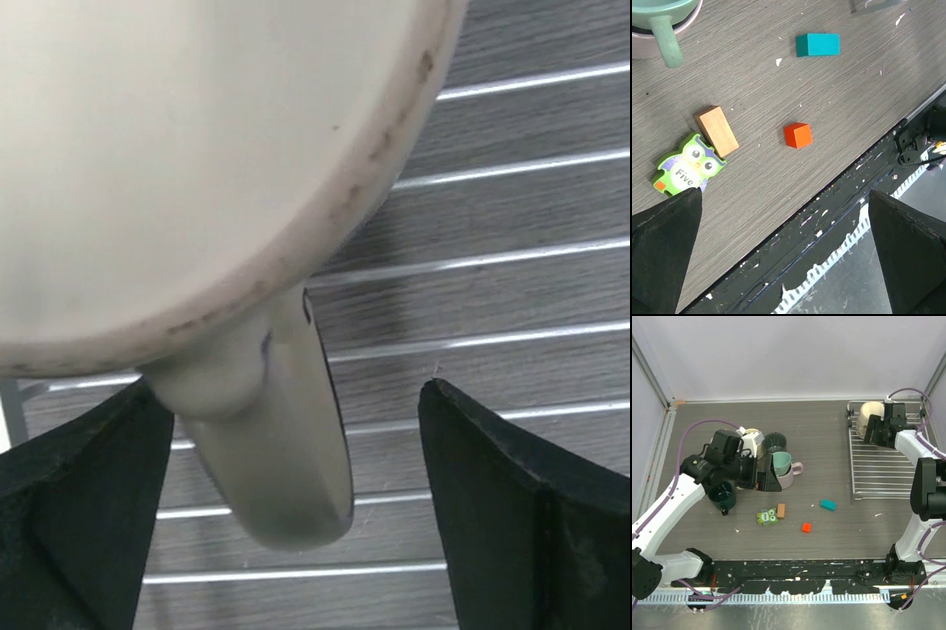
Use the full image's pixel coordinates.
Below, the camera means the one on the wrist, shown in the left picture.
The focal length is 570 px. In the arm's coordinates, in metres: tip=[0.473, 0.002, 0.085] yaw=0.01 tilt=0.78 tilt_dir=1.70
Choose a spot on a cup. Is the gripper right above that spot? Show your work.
Cup: at (84, 158)
Going straight down, the gripper lands at: (294, 390)
Offset right in the picture ≈ -0.013 m
Offset up in the picture ≈ 0.045 m
Picture right, in the arm's axes = (cos(yaw), sin(yaw)) = (cos(0.01), sin(0.01)) = (1.000, 0.010)
Picture up, in the arm's axes = (-sin(yaw), cos(yaw)) = (-0.010, 1.000)
Move = offset right × picture right + offset up × picture up = -0.013 × (1.000, 0.010) + 0.045 × (-0.010, 1.000) = (-0.013, 0.045) m
Target = tip + move = (0.473, 0.002) + (-0.013, 0.045) = (0.460, 0.047) m
Distance to move = √((-0.013)² + 0.045²) = 0.047 m
Lined up (within 0.02 m)? 0.047 ≥ 0.02, so no
